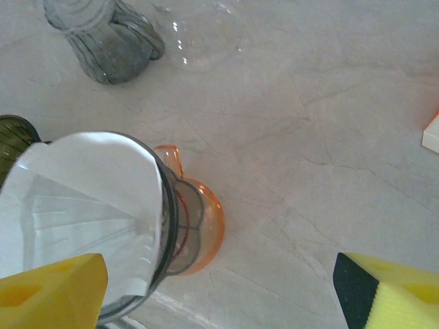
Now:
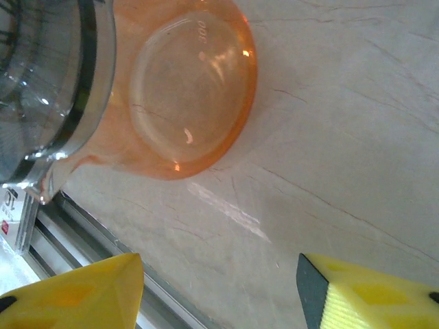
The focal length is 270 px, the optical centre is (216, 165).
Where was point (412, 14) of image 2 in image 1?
[280, 207]
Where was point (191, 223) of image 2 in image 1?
[185, 300]
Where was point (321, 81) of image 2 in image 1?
[250, 228]
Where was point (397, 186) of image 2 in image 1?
[281, 274]
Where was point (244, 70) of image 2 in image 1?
[215, 219]
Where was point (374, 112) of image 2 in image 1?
[270, 243]
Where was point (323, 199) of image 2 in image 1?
[253, 281]
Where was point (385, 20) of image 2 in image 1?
[272, 207]
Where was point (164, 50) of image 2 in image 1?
hidden
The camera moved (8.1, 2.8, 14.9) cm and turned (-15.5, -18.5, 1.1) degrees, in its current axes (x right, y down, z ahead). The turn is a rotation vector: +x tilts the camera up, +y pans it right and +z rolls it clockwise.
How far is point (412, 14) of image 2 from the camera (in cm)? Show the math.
Same point in image 1: (280, 207)
Lens distortion: small
With the camera's turn undone = (280, 207) rotated by (15.5, 18.5, -1.1) degrees = (384, 131)
Disparity in y = 131 - 14 = 117 px
Pixels from centre = 131 - 165 = -34 px
Depth = (focal length * move down - pixels from centre * move ahead) / disparity = (270 * 2.8 - (-34) * 14.9) / 117 = (756 - (-506.6)) / 117 = 1262.6 / 117 = 10.8 cm
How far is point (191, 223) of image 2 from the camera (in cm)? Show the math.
Same point in image 1: (185, 300)
Lens distortion: small
With the camera's turn undone = (185, 300) rotated by (15.5, 18.5, -1.1) degrees = (274, 218)
Disparity in x = 274 - 191 = 83 px
Pixels from centre = 274 - 216 = 58 px
Depth = (focal length * move right - pixels from centre * move ahead) / disparity = (270 * 8.1 - 58 * 14.9) / 83 = (2187 - 864.2) / 83 = 1322.8 / 83 = 15.9 cm
